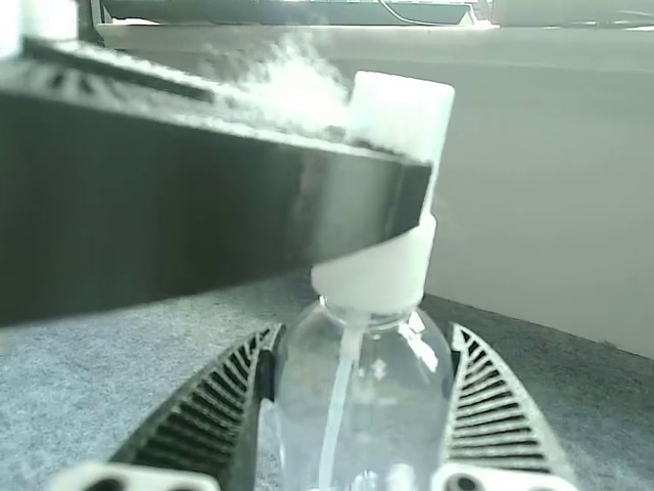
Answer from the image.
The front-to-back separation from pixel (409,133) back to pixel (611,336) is 13.4 inches.
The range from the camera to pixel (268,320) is 17.6 inches.
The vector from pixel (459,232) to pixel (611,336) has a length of 6.7 inches.
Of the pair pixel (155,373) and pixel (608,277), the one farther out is pixel (608,277).
